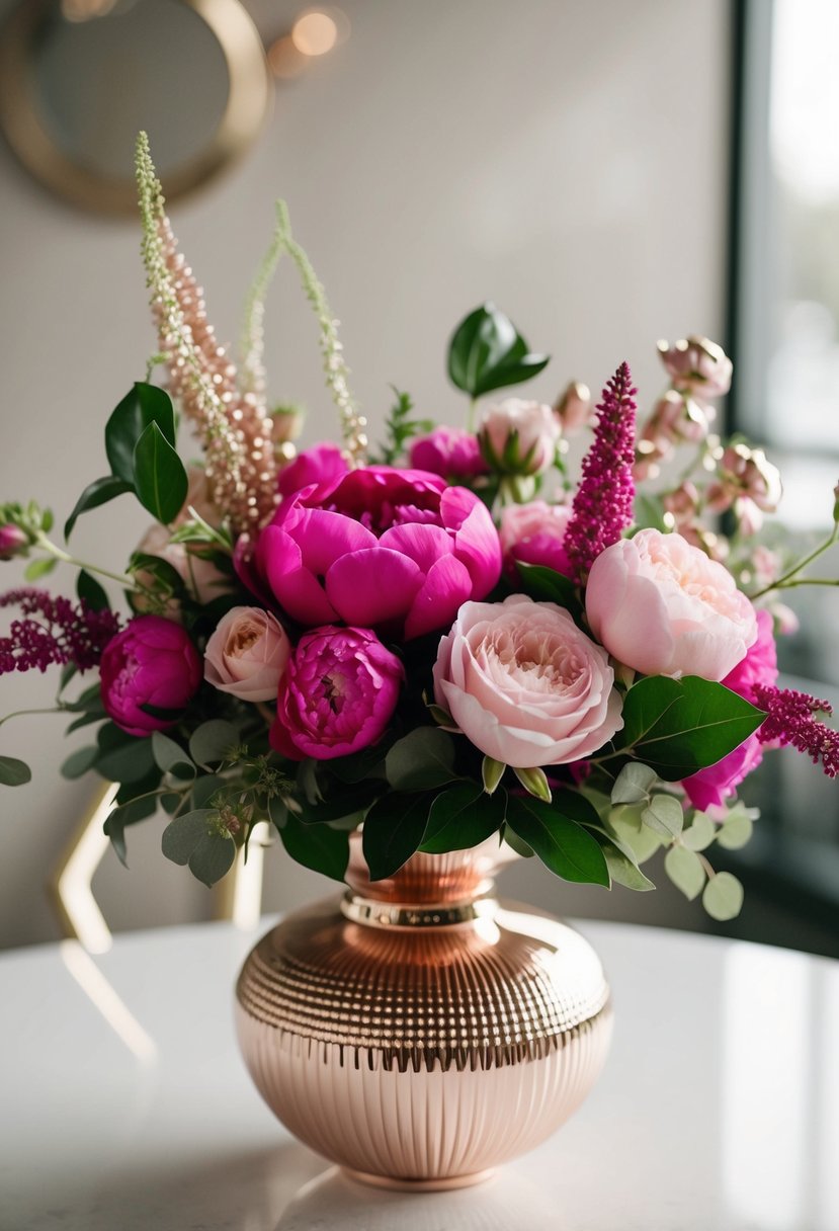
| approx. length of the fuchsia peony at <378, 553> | 117 millimetres |
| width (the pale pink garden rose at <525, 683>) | 87 millimetres |
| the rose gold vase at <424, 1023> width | 189 millimetres |
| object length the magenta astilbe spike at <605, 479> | 103 millimetres |
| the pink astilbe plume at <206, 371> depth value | 1036 millimetres |
